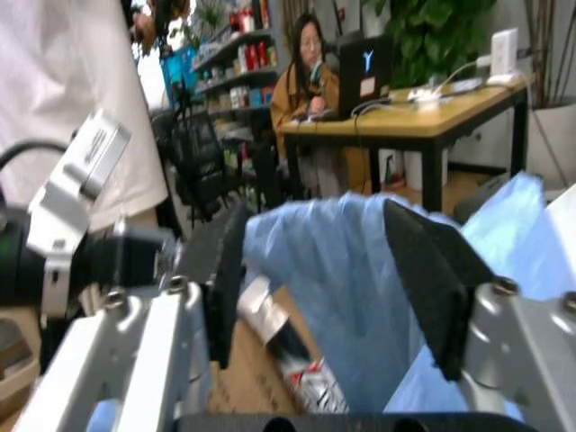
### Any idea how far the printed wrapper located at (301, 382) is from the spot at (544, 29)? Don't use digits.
two hundred forty-nine centimetres

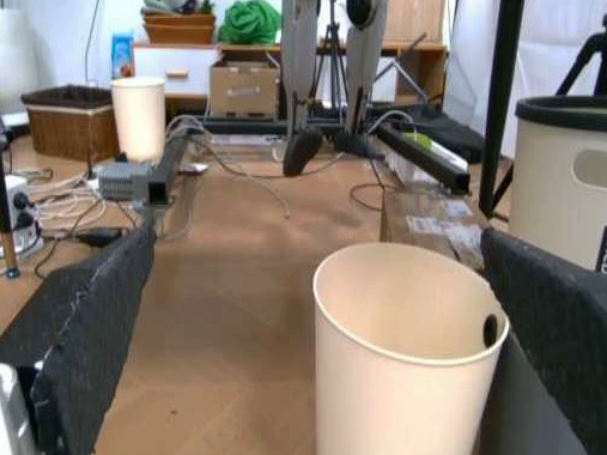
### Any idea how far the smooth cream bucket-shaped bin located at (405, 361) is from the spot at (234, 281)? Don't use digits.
seventy centimetres

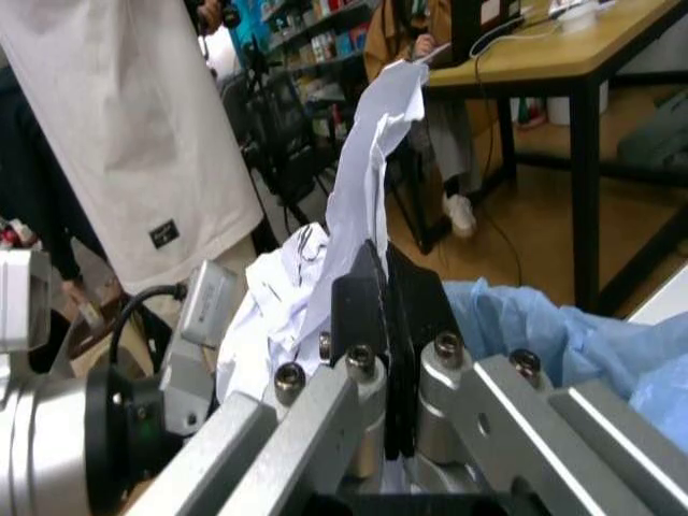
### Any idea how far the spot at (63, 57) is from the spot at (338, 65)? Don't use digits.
two hundred ten centimetres

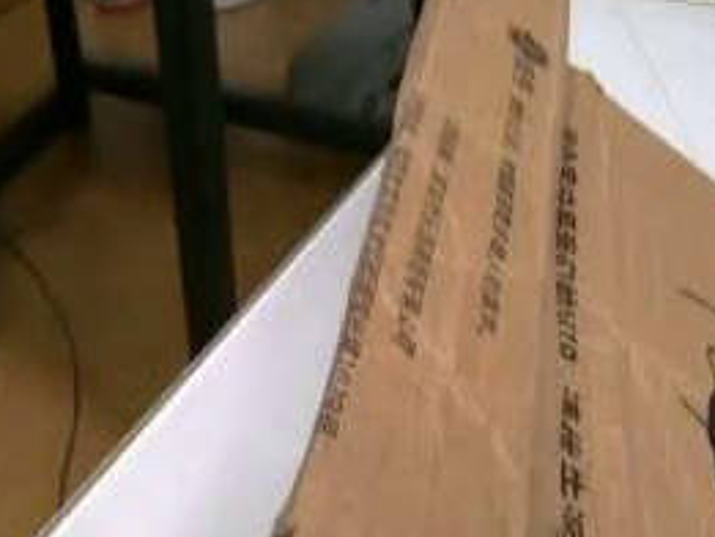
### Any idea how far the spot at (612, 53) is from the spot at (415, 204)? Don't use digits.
twenty-four centimetres

